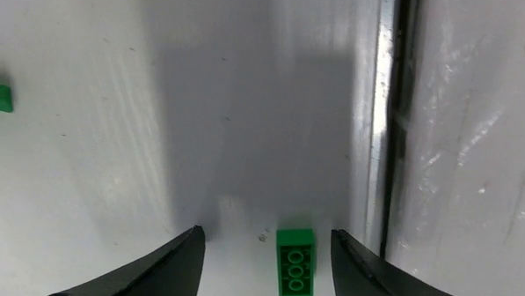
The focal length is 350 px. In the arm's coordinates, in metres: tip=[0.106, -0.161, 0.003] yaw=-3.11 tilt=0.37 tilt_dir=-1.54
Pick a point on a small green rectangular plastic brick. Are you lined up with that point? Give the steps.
Small green rectangular plastic brick: pixel (296, 262)
Spot straight below the gripper: (266, 231)
Offset right in the image ≈ 0.013 m
Offset up in the image ≈ -0.010 m
Image right, in the arm's axes = (cos(yaw), sin(yaw)) = (cos(-3.11), sin(-3.11)) = (-1.000, -0.032)
Image up, in the arm's axes = (-sin(yaw), cos(yaw)) = (0.032, -1.000)
Move = offset right × image right + offset up × image up = 0.013 × (-1.000, -0.032) + (-0.010) × (0.032, -1.000) = (-0.013, 0.010) m
Target = tip + move = (0.106, -0.161) + (-0.013, 0.010) = (0.093, -0.151) m
Length of the move = √((-0.013)² + 0.010²) = 0.016 m
Lined up (within 0.02 m)? 0.016 < 0.02, so yes
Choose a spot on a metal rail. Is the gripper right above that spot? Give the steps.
Metal rail: pixel (382, 112)
Spot straight below the gripper: (266, 231)
Offset right in the image ≈ 0.043 m
Offset up in the image ≈ 0.053 m
Image right, in the arm's axes = (cos(yaw), sin(yaw)) = (cos(-3.11), sin(-3.11)) = (-1.000, -0.032)
Image up, in the arm's axes = (-sin(yaw), cos(yaw)) = (0.032, -1.000)
Move = offset right × image right + offset up × image up = 0.043 × (-1.000, -0.032) + 0.053 × (0.032, -1.000) = (-0.041, -0.054) m
Target = tip + move = (0.106, -0.161) + (-0.041, -0.054) = (0.065, -0.215) m
Length of the move = √((-0.041)² + (-0.054)²) = 0.068 m
Lined up (within 0.02 m)? 0.068 ≥ 0.02, so no
